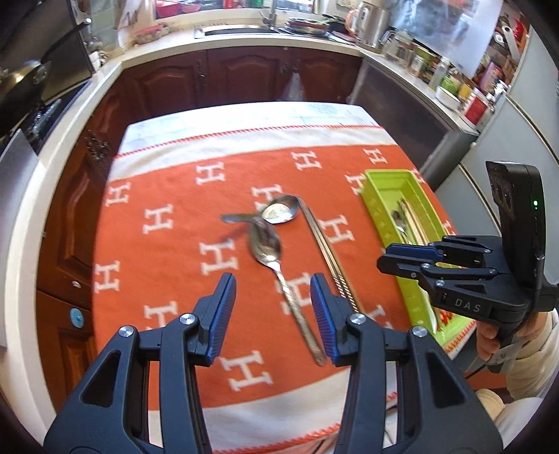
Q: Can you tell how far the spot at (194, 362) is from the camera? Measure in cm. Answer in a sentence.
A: The estimated depth of the spot at (194, 362) from the camera is 6.6 centimetres.
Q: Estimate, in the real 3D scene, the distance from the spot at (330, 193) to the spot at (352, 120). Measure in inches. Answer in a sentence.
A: The 3D distance between the spot at (330, 193) and the spot at (352, 120) comes to 11.6 inches.
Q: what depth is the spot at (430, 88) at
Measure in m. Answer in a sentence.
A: The spot at (430, 88) lies at roughly 0.648 metres from the camera.
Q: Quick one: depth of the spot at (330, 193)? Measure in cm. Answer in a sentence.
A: Looking through the camera, the spot at (330, 193) is about 35.3 centimetres away.
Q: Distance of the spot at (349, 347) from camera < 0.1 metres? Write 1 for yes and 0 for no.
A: 1
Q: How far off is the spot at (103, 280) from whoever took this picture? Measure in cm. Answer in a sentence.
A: From the lens, the spot at (103, 280) is about 23.0 centimetres away.
